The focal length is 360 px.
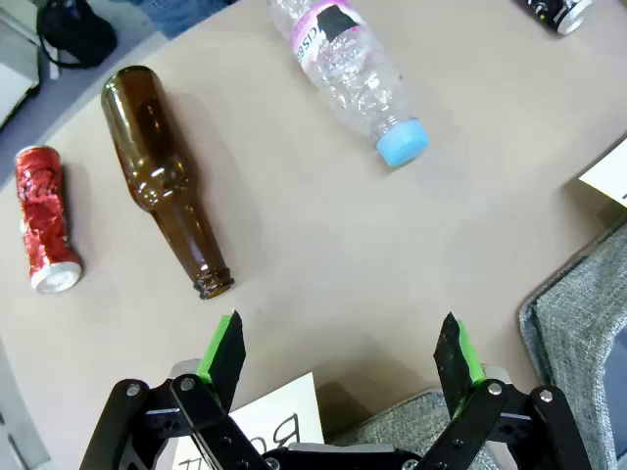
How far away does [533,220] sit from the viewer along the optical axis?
22.4 cm

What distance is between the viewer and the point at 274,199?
0.255m

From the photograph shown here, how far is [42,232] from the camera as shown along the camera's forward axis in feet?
0.800

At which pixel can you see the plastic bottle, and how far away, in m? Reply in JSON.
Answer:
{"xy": [349, 73], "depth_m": 0.209}

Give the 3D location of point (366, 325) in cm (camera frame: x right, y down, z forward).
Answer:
(3.7, 5.8, 23.7)

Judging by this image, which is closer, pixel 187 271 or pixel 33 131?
pixel 187 271

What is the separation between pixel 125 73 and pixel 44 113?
159.8 centimetres

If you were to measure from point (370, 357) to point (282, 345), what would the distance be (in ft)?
0.206

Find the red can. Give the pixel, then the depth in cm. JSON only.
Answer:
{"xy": [44, 217], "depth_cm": 24.9}

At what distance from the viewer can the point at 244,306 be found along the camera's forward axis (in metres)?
0.252

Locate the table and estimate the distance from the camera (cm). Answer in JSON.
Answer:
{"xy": [323, 256], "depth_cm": 24.6}

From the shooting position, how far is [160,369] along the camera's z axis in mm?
259

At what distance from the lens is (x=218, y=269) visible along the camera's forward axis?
227mm

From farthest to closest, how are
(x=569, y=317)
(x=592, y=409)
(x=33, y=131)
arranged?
(x=33, y=131) → (x=569, y=317) → (x=592, y=409)

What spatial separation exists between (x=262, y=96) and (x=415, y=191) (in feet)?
0.459

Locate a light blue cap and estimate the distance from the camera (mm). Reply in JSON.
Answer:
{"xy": [404, 145], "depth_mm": 206}

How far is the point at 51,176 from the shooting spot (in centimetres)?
26.2

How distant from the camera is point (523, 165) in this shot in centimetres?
22.8

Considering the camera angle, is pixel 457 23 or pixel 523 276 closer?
pixel 523 276

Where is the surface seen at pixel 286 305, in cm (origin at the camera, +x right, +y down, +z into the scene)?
(-1.9, 4.6, 24.7)

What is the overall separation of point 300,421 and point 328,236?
12.4 cm
